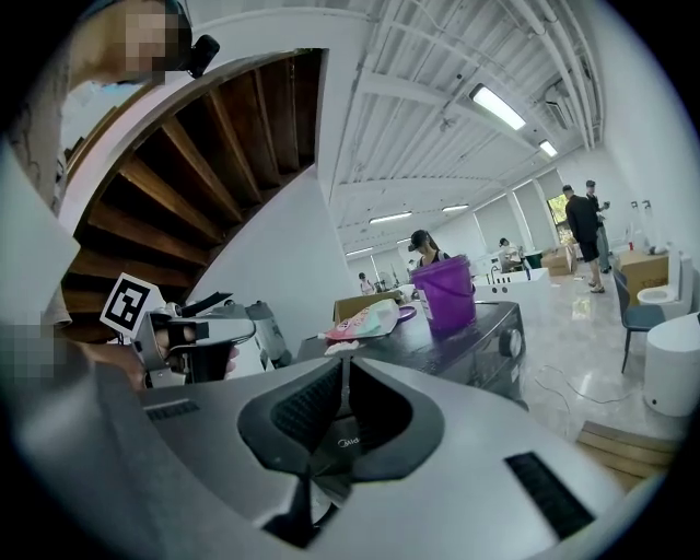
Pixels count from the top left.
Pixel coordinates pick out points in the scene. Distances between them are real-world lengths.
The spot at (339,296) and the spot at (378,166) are 205 cm apart.
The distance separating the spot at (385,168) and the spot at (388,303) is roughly 259 cm.
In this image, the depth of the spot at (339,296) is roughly 174 cm.
